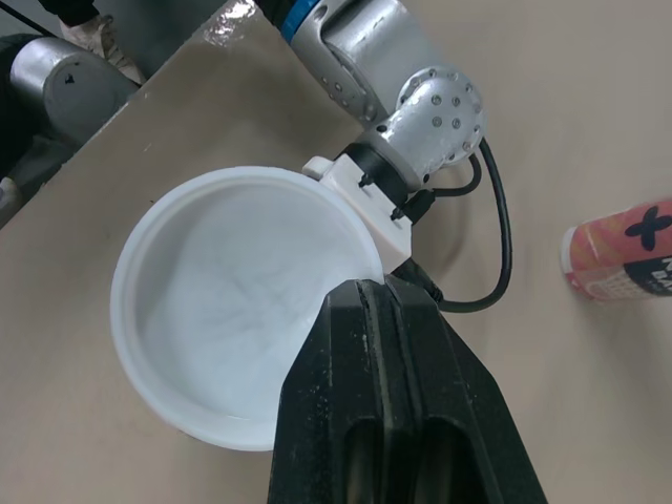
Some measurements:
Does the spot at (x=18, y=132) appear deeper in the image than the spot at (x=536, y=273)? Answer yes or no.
Yes
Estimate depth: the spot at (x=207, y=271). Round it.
11 centimetres
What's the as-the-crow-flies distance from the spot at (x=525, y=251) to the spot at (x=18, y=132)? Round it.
44 centimetres
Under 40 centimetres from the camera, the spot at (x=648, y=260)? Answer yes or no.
Yes
